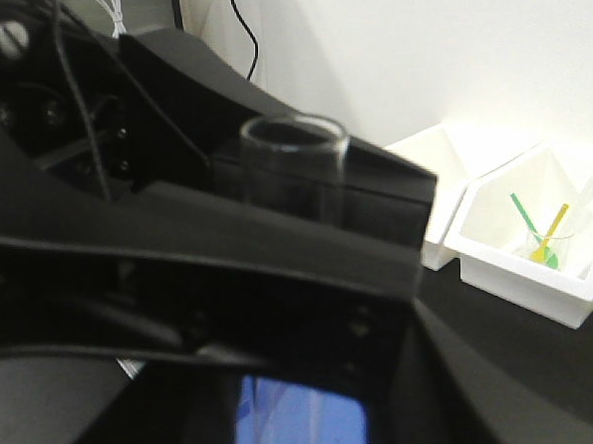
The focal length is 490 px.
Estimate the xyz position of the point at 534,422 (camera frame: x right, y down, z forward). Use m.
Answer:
(0.031, 0.026, 0.066)

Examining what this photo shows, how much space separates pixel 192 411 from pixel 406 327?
0.040 m

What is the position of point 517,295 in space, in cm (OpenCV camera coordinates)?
(23.4, 7.7, 52.6)

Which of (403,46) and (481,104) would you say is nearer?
(481,104)

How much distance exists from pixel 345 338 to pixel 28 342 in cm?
4.7

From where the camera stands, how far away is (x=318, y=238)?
0.255 feet

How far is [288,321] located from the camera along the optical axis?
0.238ft

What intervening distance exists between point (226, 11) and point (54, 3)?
100.1 cm

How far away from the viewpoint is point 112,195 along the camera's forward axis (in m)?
0.152

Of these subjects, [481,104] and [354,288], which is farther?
[481,104]

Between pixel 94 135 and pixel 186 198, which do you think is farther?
pixel 94 135

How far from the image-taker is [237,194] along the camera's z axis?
12.8cm

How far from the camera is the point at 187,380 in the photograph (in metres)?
0.091

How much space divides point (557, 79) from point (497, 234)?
229 mm

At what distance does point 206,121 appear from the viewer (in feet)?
0.470

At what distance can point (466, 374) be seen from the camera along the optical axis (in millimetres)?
76

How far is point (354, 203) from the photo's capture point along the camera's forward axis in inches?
4.16

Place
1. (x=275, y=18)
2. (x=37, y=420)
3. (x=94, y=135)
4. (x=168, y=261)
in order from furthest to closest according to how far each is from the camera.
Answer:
(x=275, y=18) > (x=37, y=420) > (x=94, y=135) > (x=168, y=261)

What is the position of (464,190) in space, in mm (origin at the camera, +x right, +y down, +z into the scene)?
(189, -35, 554)

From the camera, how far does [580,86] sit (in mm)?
616

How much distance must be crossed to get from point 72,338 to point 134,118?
99 millimetres

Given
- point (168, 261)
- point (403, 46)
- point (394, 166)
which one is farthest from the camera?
point (403, 46)

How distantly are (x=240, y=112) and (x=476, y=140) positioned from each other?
682 mm
